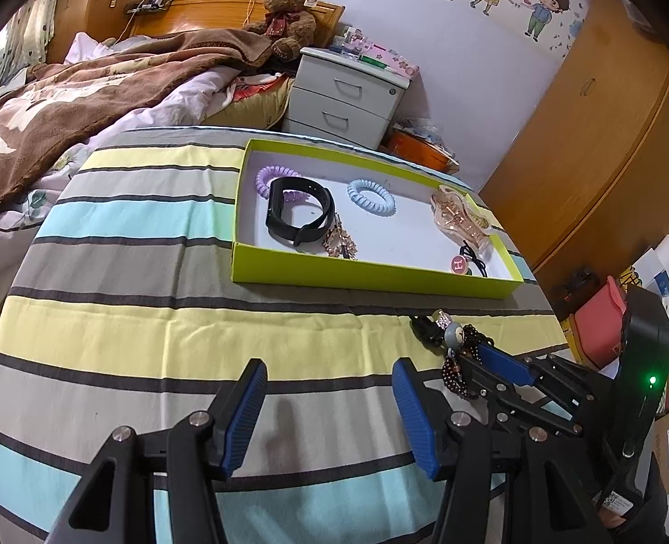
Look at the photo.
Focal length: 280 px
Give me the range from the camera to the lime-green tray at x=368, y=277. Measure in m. 0.191 m
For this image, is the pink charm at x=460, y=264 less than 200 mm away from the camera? no
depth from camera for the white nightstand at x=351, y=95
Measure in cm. 86.3 cm
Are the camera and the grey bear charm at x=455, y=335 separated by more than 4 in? yes
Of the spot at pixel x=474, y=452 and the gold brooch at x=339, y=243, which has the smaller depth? the spot at pixel x=474, y=452
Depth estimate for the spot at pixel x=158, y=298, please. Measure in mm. 147 mm
